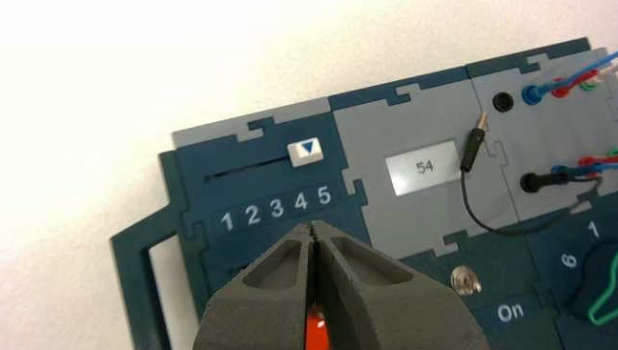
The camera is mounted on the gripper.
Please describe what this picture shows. A dark gripper is positioned over a blue and grey task board fitted with a slider, a small display, cables and plugs, all resting on a pale surface.
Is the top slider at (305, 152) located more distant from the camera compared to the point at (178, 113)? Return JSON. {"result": false}
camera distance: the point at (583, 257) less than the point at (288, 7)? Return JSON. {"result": true}
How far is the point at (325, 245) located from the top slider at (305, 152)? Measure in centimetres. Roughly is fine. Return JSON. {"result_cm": 13}
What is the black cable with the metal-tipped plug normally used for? It is normally used to make an electrical connection by inserting its plug into a matching socket.
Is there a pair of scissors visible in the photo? No, there is no pair of scissors visible.
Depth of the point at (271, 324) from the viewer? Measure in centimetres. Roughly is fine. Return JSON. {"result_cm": 7}
